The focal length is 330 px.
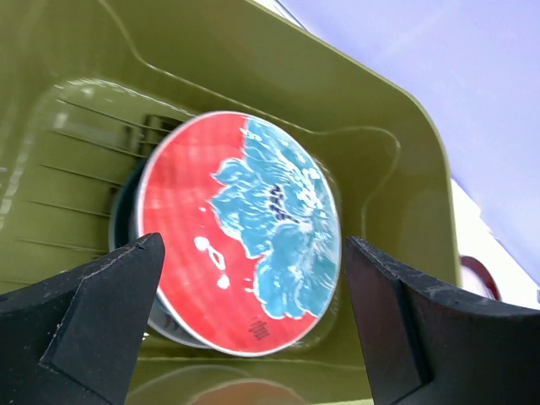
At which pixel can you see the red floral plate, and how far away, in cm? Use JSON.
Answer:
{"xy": [240, 232], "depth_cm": 28.7}

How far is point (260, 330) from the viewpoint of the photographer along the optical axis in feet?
0.884

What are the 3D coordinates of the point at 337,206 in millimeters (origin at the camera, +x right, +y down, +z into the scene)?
(97, 1, 432)

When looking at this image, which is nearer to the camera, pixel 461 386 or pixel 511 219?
pixel 461 386

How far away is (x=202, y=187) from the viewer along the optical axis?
0.278m

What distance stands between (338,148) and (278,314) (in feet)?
0.722

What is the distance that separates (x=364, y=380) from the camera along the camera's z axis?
26.5 centimetres

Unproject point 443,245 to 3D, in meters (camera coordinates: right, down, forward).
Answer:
(0.170, 0.038, 0.312)

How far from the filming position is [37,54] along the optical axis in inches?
10.13

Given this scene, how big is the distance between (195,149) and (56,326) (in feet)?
0.707

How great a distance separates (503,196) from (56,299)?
2.579ft

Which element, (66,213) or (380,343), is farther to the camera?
(66,213)

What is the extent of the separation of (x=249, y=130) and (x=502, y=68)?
1.384 ft

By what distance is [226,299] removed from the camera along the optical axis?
26.3 cm

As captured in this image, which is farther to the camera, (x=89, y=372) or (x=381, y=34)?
(x=381, y=34)

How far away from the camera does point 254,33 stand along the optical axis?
0.269 m

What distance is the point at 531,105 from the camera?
1.636ft

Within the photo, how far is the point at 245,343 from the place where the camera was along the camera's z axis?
259 mm
